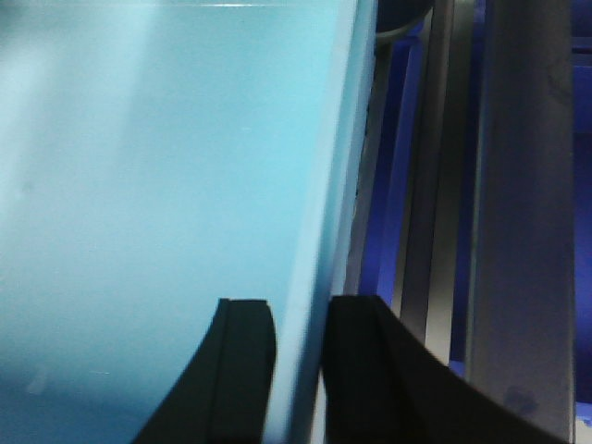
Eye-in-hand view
Q: I want to know how far pixel (178, 122) is from the camera. Answer in a sentence.
A: I'd say 224 mm.
Q: Now determine: pixel (471, 427) or pixel (152, 357), which is farther from the camera? Answer in a sentence.
A: My answer is pixel (152, 357).
Q: What distance is pixel (73, 304) from the camera at? Tell me briefly.
A: Roughly 215 mm from the viewpoint.
Q: Depth to pixel (31, 193), please. Tell me briefly.
A: Approximately 230 mm.
Q: Compute the depth of pixel (25, 411) in camera coordinates. Answer in a sentence.
A: I'd estimate 208 mm.
Q: Estimate the distance that separates pixel (152, 357) and pixel (73, 304). Answer in a sentence.
A: It's about 45 mm.
Q: More than 50 mm between the camera and pixel (336, 233)? (yes/no)
A: yes
Q: How far is pixel (25, 411) located from pixel (471, 427)? Tell me briefly.
A: About 214 mm apart.
